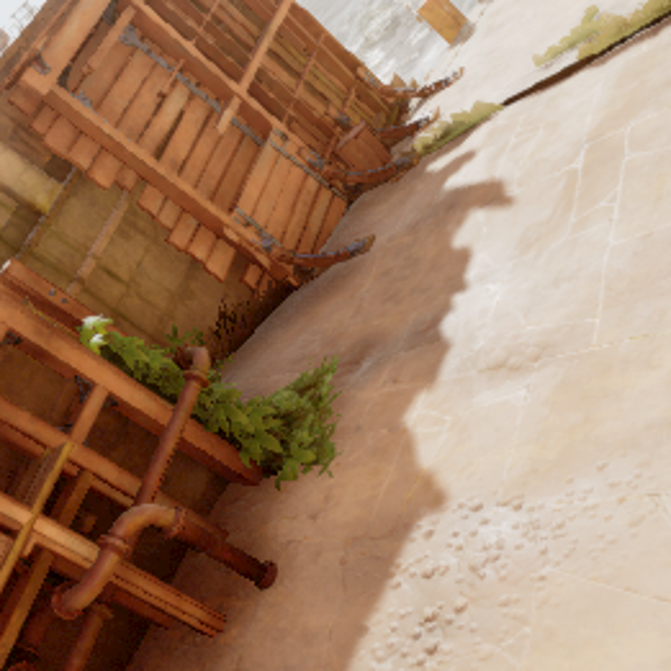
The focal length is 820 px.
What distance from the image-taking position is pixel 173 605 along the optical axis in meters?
6.33

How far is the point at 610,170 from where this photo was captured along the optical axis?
7.84m

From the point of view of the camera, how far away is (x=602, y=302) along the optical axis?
6.73 metres

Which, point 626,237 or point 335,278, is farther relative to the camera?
point 335,278

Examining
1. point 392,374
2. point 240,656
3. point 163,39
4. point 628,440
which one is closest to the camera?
point 628,440

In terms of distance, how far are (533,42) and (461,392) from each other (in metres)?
6.78

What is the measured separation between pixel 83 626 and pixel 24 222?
4.97 meters

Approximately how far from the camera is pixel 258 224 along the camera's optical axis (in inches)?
430

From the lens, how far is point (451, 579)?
5.69 m

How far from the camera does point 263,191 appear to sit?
11.2 metres

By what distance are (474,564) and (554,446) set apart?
1018 mm

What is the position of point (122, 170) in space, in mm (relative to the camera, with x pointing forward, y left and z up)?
(10048, 2708, 2091)

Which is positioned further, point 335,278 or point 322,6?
point 322,6

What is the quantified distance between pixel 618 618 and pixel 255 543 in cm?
321

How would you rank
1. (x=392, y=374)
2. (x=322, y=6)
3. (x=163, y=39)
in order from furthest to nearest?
1. (x=322, y=6)
2. (x=163, y=39)
3. (x=392, y=374)

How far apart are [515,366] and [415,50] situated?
19.7 meters

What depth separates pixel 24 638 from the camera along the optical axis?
19.9 ft

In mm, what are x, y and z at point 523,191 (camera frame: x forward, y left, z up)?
(8707, -1923, 1531)

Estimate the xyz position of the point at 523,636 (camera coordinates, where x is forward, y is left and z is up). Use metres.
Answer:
(5.07, -1.08, -1.75)

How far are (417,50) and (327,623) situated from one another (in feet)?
69.6

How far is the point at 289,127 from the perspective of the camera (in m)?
12.4

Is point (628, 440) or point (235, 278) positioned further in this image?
point (235, 278)

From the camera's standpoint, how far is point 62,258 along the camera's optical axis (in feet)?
30.7
